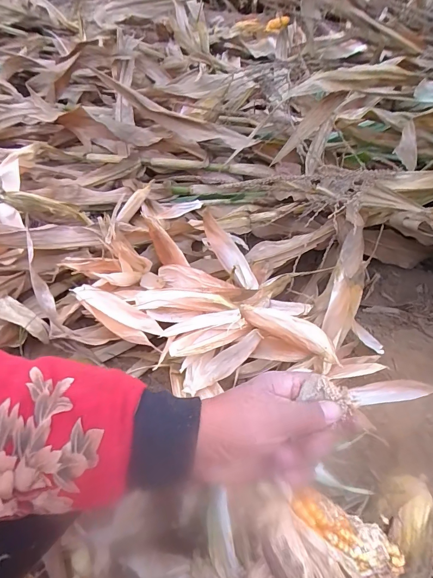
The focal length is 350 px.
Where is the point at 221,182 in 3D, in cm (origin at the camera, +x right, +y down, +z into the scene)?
(1.5, -30.5, 100.8)

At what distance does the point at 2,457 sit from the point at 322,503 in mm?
234

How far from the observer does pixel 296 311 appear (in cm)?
67.1

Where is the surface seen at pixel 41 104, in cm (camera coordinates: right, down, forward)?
(-57.5, -60.4, 115.0)

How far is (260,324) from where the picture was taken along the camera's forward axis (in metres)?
0.622

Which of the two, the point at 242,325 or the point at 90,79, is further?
the point at 90,79

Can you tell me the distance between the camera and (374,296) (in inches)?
38.67

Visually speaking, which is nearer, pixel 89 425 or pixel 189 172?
pixel 89 425

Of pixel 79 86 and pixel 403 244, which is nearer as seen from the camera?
pixel 403 244

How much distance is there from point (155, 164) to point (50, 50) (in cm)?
86.7

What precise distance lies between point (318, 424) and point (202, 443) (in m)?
0.088

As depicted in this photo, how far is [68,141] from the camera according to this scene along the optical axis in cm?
111.5

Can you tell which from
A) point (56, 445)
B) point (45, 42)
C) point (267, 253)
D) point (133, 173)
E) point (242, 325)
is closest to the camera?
point (56, 445)

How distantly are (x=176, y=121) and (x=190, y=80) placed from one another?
16.7 centimetres

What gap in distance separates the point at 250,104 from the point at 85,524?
1.224 m

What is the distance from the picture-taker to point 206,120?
98.9 cm

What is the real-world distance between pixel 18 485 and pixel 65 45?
61.42 inches

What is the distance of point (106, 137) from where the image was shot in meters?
1.031

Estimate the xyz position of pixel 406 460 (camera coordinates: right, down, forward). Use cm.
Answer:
(37.1, 33.4, 68.5)

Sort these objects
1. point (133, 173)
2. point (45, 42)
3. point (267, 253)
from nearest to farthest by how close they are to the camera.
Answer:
point (267, 253), point (133, 173), point (45, 42)

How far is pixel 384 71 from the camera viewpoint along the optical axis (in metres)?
0.770

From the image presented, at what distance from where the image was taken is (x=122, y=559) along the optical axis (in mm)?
564

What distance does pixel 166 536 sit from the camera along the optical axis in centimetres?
58.6
